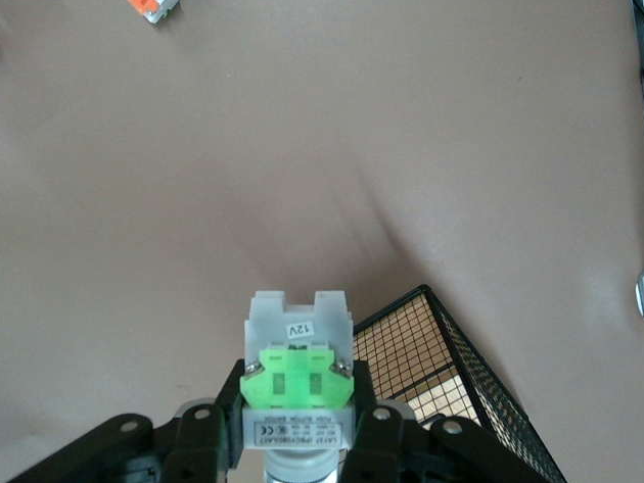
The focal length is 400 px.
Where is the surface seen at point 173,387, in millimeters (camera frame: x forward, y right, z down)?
(598, -226, 222)

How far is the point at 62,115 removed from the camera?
1.480 feet

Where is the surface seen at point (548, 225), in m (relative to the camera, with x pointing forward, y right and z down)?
(0.494, 0.286, -0.020)

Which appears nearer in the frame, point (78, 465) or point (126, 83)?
point (78, 465)

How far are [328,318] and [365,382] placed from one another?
27 millimetres

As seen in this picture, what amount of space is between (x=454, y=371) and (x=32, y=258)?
538 mm

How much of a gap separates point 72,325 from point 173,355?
14.6cm

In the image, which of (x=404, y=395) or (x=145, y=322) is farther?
(x=145, y=322)

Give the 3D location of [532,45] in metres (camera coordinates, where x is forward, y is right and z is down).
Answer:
(0.418, 0.224, -0.209)

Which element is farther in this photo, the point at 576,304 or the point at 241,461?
the point at 241,461

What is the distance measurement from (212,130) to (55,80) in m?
0.175

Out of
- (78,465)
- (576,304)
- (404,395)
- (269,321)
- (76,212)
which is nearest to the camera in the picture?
(78,465)

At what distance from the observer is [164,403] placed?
61.1cm

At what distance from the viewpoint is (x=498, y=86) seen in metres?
0.434

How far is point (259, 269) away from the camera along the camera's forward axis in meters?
0.522

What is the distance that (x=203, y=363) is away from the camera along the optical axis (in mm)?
580

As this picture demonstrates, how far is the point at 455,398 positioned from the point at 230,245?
0.315 metres

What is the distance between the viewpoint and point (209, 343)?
0.567 m

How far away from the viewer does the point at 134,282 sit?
1.742 feet

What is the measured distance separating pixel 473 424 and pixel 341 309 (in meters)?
0.053

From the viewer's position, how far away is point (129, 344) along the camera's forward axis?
57.0 cm

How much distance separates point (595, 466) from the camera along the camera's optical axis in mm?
654

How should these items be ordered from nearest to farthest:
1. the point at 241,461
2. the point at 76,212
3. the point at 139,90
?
the point at 139,90 < the point at 76,212 < the point at 241,461
